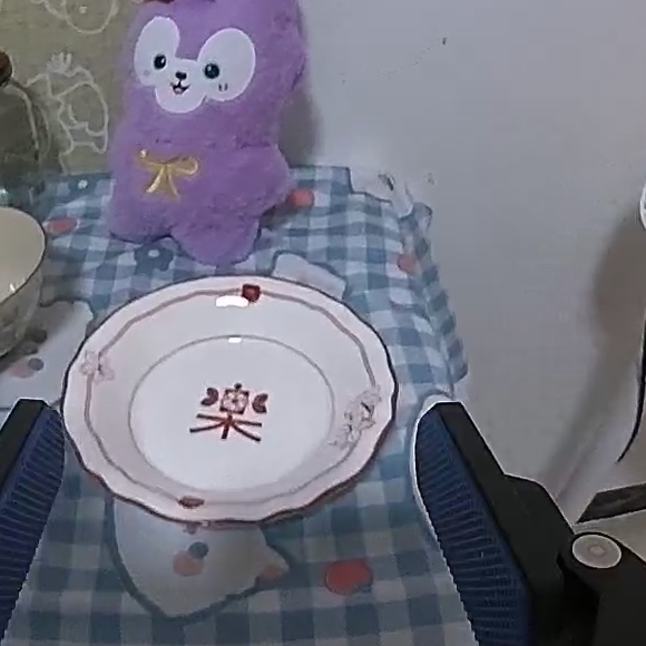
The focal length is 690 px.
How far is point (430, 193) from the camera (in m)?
0.614
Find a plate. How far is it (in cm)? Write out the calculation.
Location: (240, 397)
Edge pixels: (65, 399), (393, 399)
Apparent span = 393 - 65 = 328 px
True span ≈ 17.3 cm
Depth = focal length · true span / apparent span = 690 · 17.3 / 328 = 36.4 cm
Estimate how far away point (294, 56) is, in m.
0.455
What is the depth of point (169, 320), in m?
0.413
